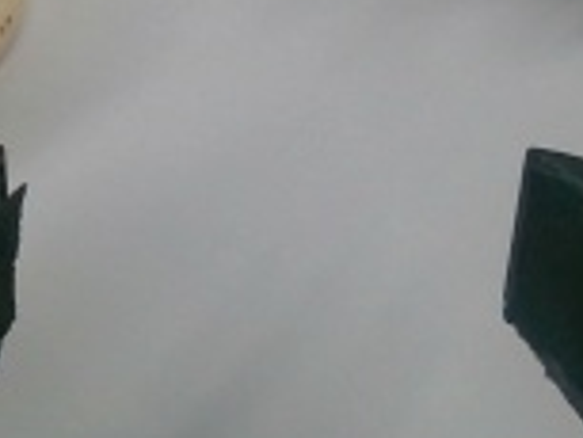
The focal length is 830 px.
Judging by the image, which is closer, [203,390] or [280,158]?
[203,390]

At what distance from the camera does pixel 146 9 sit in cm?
29.1

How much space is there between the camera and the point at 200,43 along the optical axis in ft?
0.935

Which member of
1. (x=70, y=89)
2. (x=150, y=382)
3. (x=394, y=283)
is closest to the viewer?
(x=150, y=382)

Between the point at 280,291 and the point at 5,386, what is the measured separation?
0.078m

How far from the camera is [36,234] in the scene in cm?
23.3

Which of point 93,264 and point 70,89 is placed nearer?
point 93,264

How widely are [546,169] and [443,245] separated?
15.9 cm

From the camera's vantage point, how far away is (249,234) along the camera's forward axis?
0.245 meters

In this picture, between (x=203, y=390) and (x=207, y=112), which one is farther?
(x=207, y=112)

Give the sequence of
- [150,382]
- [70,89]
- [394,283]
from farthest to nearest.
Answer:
1. [70,89]
2. [394,283]
3. [150,382]

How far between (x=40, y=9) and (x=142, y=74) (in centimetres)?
4.8

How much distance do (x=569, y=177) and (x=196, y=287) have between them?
0.151m

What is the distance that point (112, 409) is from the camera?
20.9cm

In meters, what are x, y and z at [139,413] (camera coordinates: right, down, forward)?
(-0.039, 0.049, 0.210)

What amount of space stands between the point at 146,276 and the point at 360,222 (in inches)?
2.63

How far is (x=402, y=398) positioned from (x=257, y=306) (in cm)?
4.5

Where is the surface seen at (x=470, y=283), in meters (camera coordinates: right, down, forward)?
(0.050, 0.018, 0.248)

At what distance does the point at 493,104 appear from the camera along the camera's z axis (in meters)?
0.290

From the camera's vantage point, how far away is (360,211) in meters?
0.256

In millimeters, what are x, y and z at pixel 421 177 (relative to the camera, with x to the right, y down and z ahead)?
(40, -14, 268)

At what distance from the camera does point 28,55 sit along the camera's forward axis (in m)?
0.270

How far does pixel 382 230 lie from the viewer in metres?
0.254
